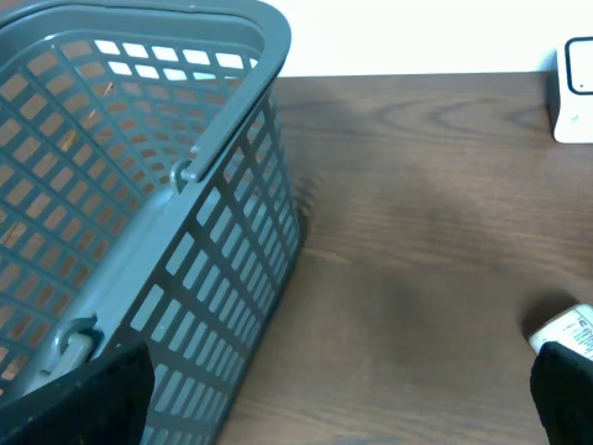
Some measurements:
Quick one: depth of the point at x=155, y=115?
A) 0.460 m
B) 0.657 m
A
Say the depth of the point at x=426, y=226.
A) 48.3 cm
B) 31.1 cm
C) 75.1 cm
A
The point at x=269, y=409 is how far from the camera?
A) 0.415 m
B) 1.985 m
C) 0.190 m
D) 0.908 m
A
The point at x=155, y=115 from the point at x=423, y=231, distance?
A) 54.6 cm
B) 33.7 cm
B
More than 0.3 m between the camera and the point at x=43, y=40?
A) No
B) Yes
B
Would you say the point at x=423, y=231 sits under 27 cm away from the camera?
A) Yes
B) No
B
